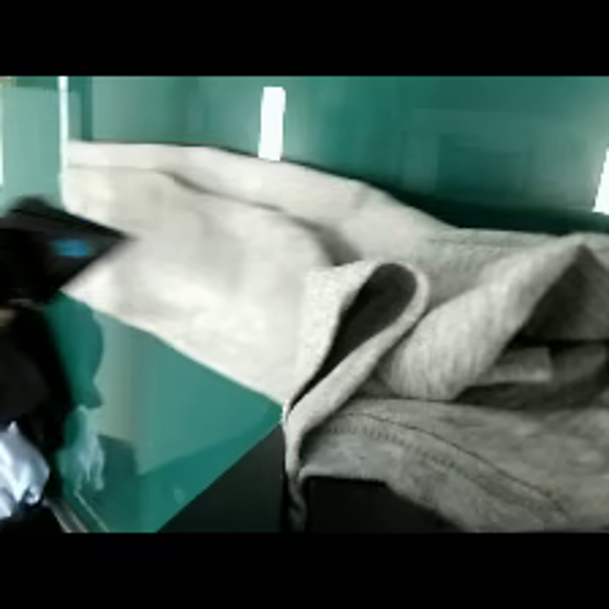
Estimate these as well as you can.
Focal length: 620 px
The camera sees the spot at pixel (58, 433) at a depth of 79 centimeters.
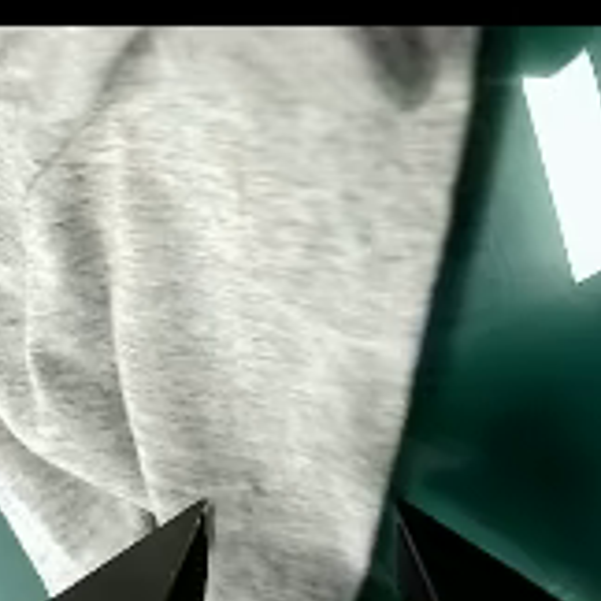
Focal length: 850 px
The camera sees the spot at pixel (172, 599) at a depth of 13 centimeters.
